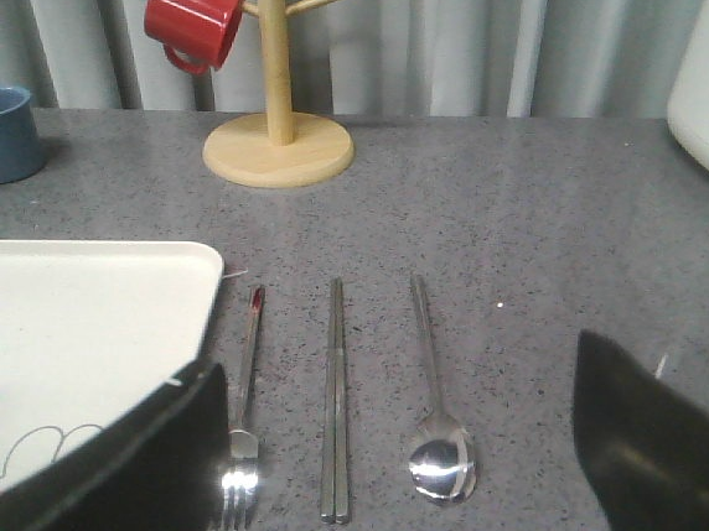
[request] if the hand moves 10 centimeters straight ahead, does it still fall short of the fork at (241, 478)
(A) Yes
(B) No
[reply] (A) Yes
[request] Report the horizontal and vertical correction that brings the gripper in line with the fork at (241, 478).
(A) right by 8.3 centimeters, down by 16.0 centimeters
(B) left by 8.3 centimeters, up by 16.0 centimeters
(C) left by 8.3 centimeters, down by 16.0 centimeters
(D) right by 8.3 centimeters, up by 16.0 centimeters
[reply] (C) left by 8.3 centimeters, down by 16.0 centimeters
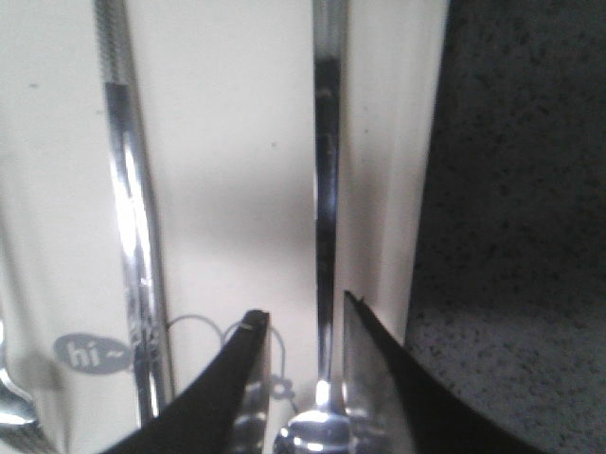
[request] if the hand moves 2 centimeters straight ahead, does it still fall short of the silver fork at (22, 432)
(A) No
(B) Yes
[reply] (B) Yes
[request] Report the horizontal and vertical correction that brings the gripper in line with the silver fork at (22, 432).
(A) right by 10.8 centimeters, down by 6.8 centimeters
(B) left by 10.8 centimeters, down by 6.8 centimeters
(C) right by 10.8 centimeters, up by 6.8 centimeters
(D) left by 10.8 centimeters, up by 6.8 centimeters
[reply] (B) left by 10.8 centimeters, down by 6.8 centimeters
